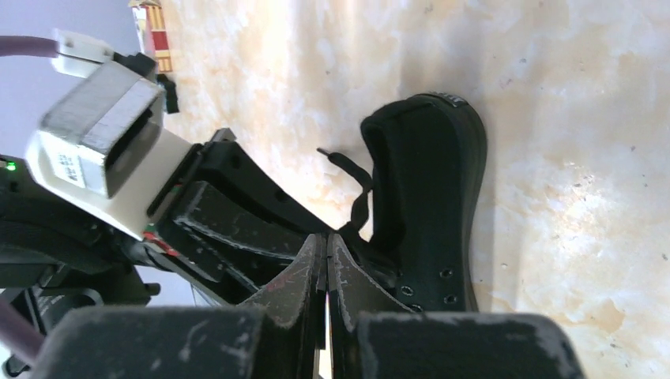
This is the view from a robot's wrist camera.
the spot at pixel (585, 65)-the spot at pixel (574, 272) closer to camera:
the spot at pixel (585, 65)
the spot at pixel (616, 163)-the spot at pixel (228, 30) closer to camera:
the spot at pixel (616, 163)
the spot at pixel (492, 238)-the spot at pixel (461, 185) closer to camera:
the spot at pixel (461, 185)
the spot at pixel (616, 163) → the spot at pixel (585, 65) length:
0.049m
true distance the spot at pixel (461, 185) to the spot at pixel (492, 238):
0.055m
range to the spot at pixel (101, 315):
0.033m
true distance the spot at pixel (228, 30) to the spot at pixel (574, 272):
0.387m
